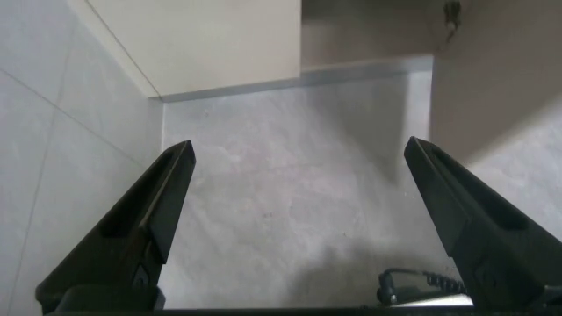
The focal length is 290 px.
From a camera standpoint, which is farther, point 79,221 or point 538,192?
point 538,192

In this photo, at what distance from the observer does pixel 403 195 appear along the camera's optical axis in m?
0.77

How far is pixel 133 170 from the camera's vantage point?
700 mm

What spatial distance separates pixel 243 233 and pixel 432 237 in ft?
1.60

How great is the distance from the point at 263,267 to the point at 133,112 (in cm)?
51.2

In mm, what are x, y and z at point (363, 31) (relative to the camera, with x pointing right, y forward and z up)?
(237, 815, 371)

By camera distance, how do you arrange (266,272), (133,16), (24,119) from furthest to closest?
(266,272), (133,16), (24,119)

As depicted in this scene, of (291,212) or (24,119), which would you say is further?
(291,212)

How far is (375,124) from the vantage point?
2.803ft

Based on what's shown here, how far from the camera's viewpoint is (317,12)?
2.740 feet

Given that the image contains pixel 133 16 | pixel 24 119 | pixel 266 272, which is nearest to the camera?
pixel 24 119

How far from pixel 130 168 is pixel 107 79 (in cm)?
20.8

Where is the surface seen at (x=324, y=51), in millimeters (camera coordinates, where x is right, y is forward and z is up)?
(122, 801, 307)

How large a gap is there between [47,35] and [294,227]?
63.5 centimetres

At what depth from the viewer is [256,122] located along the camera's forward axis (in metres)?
0.88

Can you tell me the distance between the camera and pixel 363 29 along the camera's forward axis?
817 mm

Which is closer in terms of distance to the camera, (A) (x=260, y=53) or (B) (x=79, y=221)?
(B) (x=79, y=221)

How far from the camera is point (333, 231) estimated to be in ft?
2.46

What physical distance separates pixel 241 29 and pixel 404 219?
614 mm

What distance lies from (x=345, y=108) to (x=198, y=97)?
463 millimetres

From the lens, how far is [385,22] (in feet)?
2.69

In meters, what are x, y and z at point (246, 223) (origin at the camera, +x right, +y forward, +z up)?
(-0.093, 0.775, -0.167)

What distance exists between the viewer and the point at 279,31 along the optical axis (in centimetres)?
64.3
